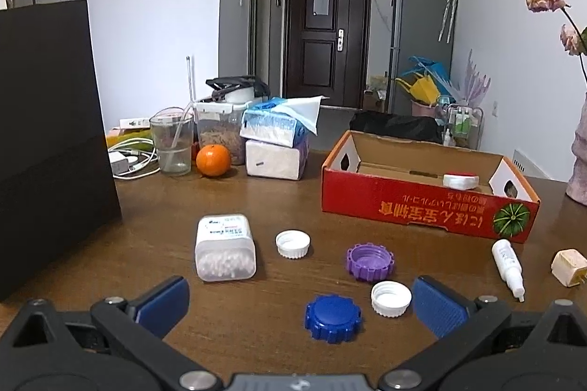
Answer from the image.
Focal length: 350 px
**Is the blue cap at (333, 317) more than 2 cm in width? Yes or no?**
Yes.

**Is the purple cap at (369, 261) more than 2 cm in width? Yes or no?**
Yes.

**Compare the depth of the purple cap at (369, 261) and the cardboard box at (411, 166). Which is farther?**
The cardboard box.

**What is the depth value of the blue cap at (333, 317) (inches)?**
12.1 in.

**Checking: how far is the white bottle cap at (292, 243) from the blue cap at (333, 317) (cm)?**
13.6 cm.

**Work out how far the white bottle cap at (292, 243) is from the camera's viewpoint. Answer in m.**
0.427 m.

